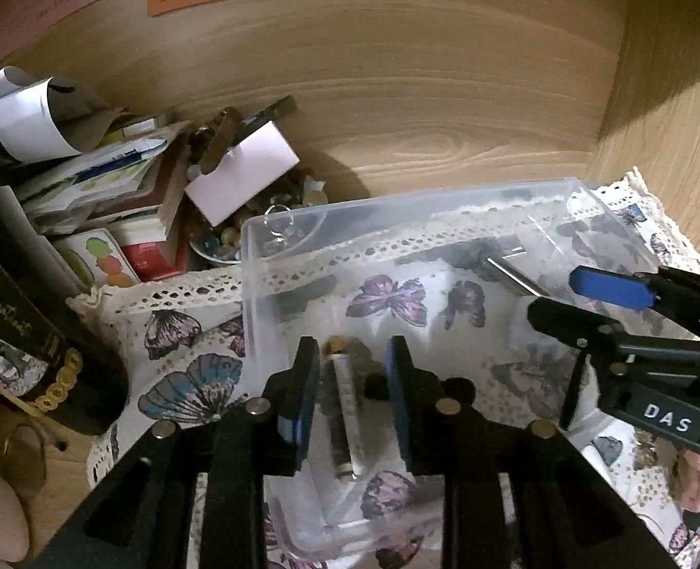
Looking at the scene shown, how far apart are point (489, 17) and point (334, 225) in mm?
246

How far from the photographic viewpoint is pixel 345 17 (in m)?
0.18

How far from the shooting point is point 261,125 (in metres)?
0.17

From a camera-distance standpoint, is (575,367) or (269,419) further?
(575,367)

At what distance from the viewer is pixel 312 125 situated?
0.793 feet

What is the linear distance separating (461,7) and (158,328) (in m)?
0.35

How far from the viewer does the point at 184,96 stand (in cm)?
18.8

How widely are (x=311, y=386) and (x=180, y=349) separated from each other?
0.420 ft

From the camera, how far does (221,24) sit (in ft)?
0.51

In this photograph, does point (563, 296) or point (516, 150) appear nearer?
point (563, 296)

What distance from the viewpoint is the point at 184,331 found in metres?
0.19

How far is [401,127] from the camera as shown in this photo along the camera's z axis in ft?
0.86

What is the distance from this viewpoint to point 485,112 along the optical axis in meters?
0.27

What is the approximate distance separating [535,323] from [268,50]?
0.26m

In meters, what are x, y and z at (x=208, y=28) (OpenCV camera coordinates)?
(-0.104, -0.182, 0.155)

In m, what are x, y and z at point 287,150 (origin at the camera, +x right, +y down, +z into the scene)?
(-0.040, -0.083, 0.183)

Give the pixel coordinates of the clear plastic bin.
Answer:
[406, 207]

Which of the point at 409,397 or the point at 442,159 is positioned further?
the point at 442,159

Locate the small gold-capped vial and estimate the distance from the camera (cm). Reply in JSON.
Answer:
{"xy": [345, 408], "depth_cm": 16.4}
